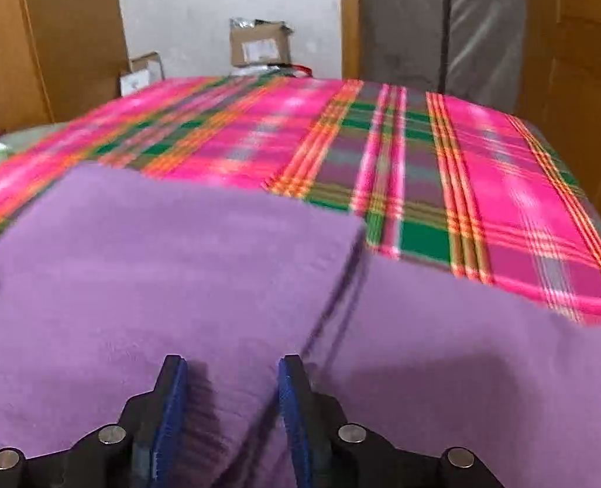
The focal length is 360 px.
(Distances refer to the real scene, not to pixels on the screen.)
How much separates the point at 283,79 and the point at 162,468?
0.644m

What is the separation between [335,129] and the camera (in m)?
0.396

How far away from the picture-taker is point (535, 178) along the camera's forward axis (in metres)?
0.336

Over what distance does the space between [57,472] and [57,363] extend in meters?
0.094

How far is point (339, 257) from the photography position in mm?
174

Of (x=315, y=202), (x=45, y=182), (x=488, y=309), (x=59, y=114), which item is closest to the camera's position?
(x=488, y=309)

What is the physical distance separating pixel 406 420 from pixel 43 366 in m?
0.162

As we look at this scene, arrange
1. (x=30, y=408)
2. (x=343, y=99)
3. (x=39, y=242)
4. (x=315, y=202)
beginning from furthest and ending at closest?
(x=343, y=99) → (x=315, y=202) → (x=39, y=242) → (x=30, y=408)

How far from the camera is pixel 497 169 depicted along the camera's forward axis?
1.118 ft

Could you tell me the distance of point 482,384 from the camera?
0.140 m

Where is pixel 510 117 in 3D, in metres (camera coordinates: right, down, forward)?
(0.362, -0.214, 0.511)

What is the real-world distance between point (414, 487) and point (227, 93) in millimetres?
575

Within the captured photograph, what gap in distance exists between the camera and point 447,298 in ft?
0.577

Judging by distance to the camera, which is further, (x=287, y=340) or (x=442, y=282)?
(x=442, y=282)

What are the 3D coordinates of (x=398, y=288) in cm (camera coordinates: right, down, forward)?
(5.1, 2.2, 18.1)

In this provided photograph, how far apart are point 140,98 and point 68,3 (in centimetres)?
91.6

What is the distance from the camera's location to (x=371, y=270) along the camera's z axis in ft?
0.624

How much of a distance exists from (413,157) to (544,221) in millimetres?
143

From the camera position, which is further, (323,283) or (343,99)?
(343,99)

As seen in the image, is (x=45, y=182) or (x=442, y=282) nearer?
(x=442, y=282)

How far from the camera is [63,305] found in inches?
6.14

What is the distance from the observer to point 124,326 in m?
0.148

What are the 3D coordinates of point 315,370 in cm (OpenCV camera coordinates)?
(0.7, 5.2, 14.5)
